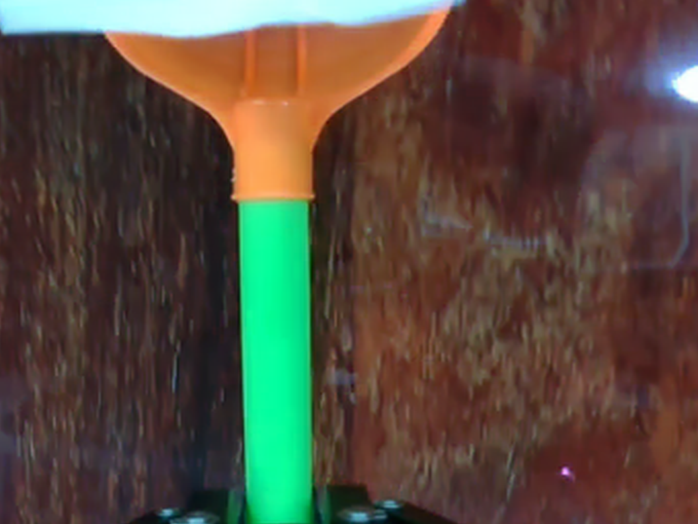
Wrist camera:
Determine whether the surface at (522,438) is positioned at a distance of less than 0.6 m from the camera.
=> Yes.
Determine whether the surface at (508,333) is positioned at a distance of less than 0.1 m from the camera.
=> No.
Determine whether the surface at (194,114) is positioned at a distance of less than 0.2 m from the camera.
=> No.
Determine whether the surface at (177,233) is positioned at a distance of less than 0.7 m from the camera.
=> Yes.
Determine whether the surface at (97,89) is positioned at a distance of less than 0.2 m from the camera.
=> No.
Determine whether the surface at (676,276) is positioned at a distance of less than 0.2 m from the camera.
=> No.
